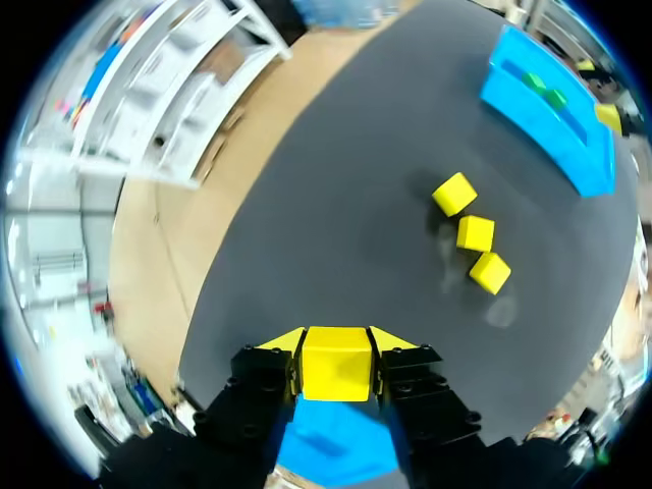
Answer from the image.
1. depth from camera for the yellow cube @ (336, 363)
9.1 cm, roughly.
2. Ranking the spot at pixel (302, 183) and the spot at pixel (349, 351) by distance from the camera, which comes out farther?
The spot at pixel (302, 183) is more distant.
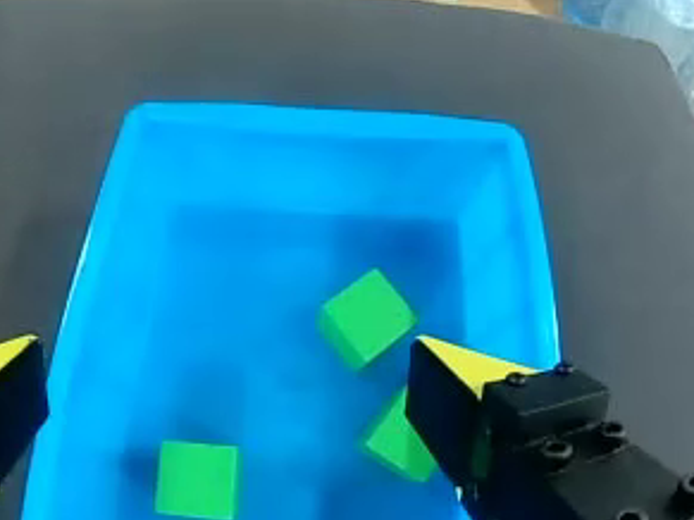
3. depth from camera for the spot at pixel (378, 15)
33.0 cm, roughly.
4. Ranking the spot at pixel (65, 237) and the spot at pixel (606, 91) by distance from the camera, which comes out farther?
The spot at pixel (606, 91) is more distant.
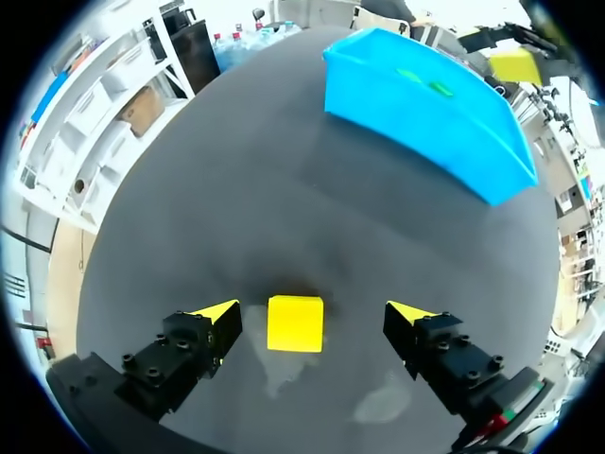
5. depth from camera for the dark table @ (236, 190)
15.3 cm, roughly.
6. Ranking the spot at pixel (267, 99) and the spot at pixel (312, 356) by distance from the camera, which comes out farther?
The spot at pixel (267, 99) is more distant.
